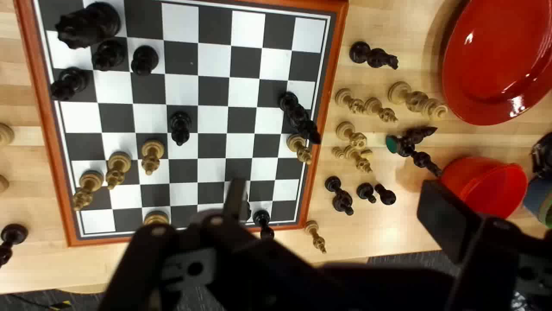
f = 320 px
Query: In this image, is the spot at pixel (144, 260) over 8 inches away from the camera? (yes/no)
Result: no
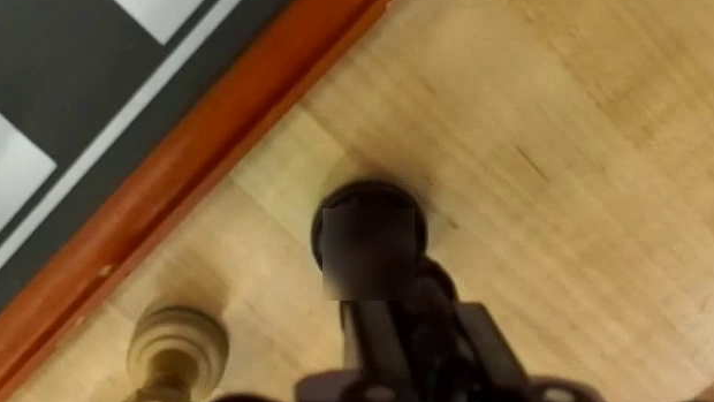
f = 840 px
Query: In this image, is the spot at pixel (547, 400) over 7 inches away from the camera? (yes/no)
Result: no
